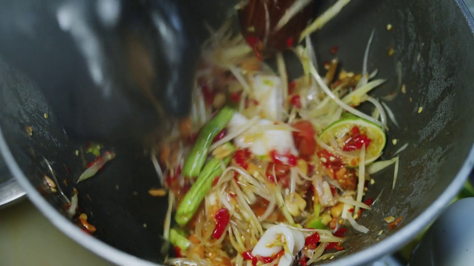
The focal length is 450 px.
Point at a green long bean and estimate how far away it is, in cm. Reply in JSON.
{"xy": [205, 142], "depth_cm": 27.9}
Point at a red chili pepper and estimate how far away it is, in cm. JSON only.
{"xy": [221, 222], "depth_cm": 26.0}
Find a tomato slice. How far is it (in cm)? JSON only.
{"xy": [304, 138], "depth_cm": 28.3}
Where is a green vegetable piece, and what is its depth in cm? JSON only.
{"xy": [199, 190], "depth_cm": 26.5}
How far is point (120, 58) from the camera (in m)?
0.25
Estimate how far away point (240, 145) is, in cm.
28.3
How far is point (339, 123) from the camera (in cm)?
27.3
